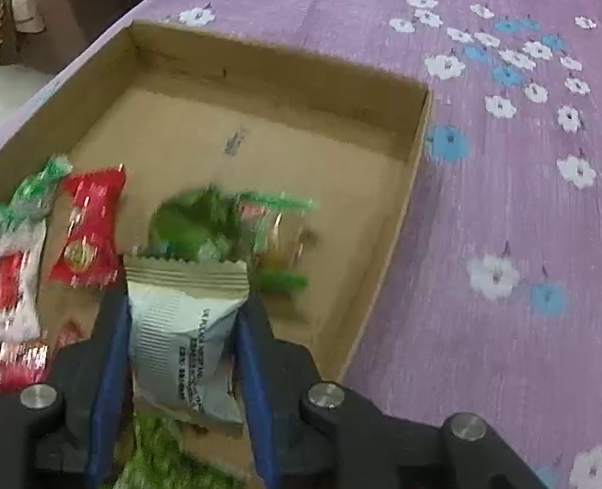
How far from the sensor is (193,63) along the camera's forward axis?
284 mm

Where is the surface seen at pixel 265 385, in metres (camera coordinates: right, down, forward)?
(-0.006, 0.027, 0.089)

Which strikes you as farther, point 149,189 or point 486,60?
point 486,60

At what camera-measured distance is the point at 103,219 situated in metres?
0.216

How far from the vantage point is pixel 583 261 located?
0.715 ft

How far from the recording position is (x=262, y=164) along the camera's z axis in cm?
25.2

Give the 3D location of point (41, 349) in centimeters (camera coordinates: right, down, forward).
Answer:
(-11.1, 5.0, 18.1)

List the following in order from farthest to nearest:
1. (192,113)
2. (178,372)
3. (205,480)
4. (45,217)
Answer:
(192,113)
(45,217)
(205,480)
(178,372)

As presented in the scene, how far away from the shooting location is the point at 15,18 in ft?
3.961

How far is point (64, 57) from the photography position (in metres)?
1.326

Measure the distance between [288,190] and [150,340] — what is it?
14.8 centimetres

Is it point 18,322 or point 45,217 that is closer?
point 18,322

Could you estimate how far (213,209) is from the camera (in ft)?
0.650

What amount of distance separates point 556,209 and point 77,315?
0.254 m

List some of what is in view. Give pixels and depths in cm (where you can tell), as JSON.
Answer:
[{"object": "red packet", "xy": [92, 228], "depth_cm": 21.3}, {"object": "grey-and-white snack pouch", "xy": [183, 339], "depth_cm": 10.7}, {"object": "shallow cardboard box", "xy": [409, 140]}, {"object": "purple flowered tablecloth", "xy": [570, 201], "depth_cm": 23.6}, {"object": "white-and-red packet", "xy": [11, 278], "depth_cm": 20.3}]

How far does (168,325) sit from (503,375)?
0.156m

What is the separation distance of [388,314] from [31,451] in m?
0.170

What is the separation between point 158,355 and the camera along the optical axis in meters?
0.108
